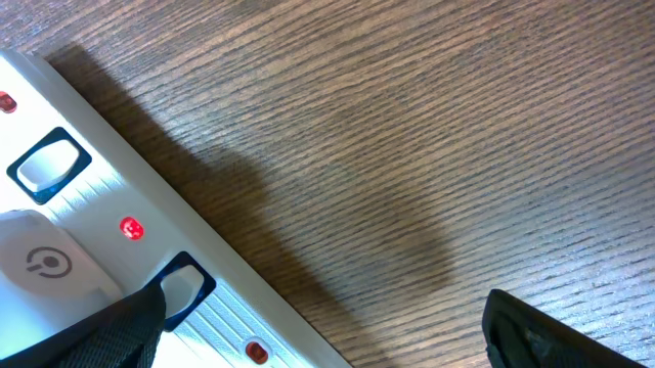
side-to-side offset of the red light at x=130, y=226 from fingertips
left: 5.8 cm

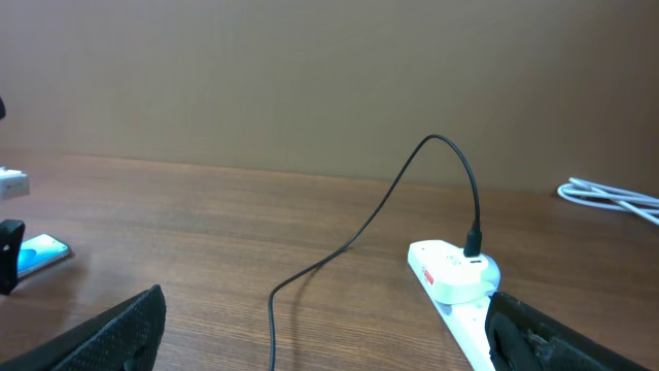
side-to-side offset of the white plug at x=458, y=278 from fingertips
right: 11.9 cm

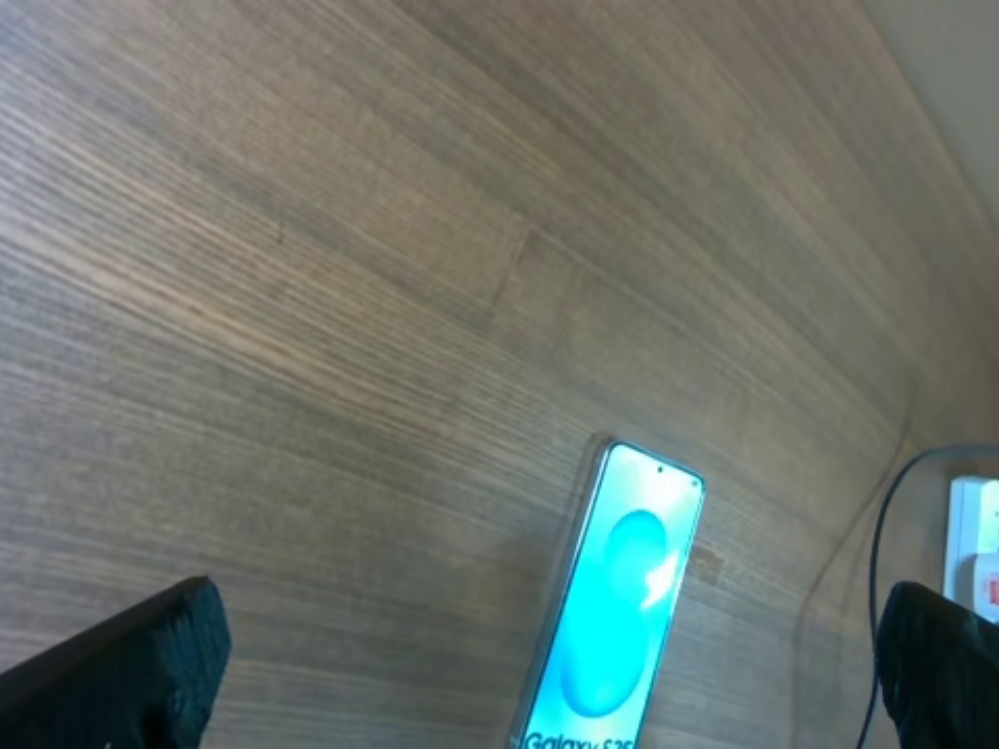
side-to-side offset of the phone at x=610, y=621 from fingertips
right: 2.2 cm

